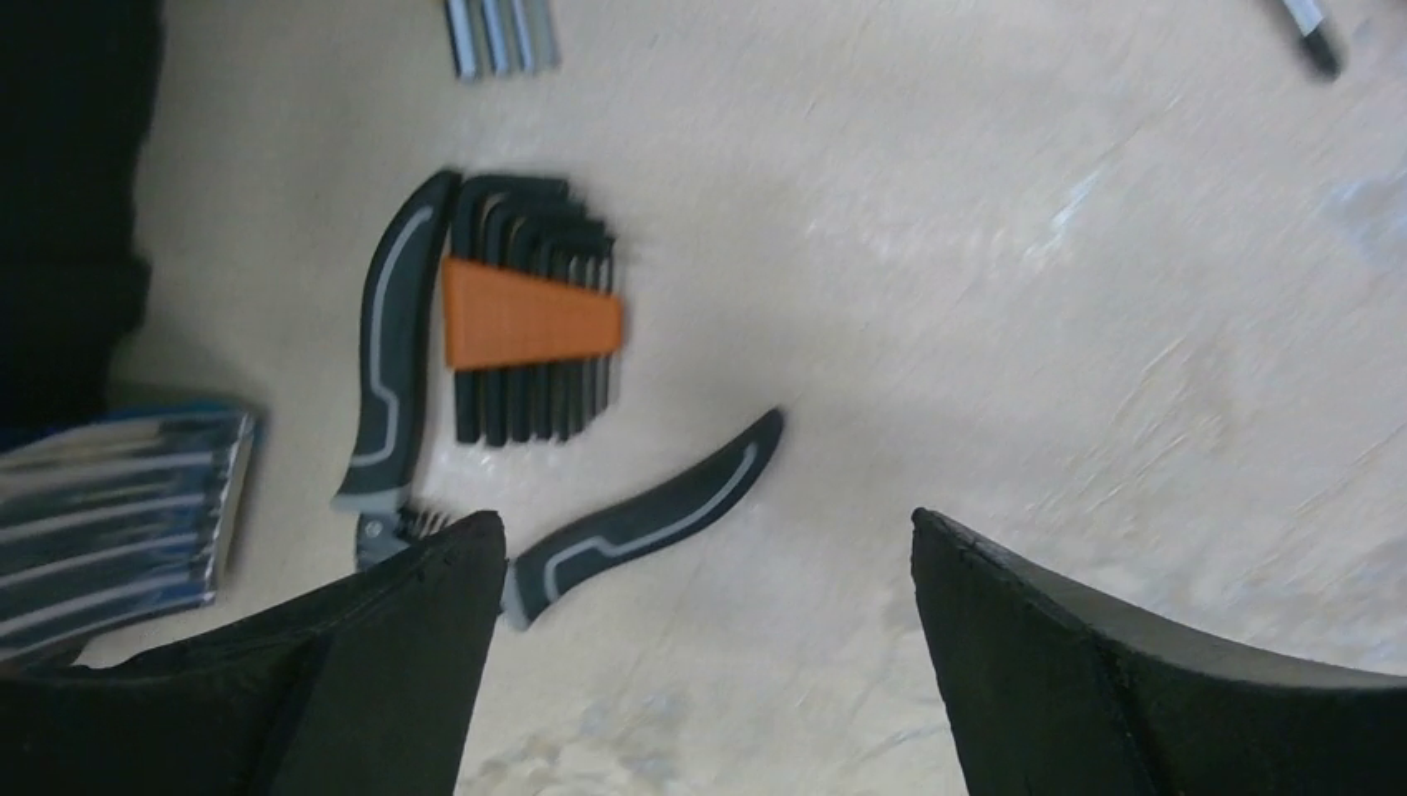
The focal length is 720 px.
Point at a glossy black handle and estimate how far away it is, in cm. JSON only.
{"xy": [681, 506], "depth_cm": 21.2}
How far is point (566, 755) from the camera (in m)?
0.24
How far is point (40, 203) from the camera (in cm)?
19.9
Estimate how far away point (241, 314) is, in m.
0.21
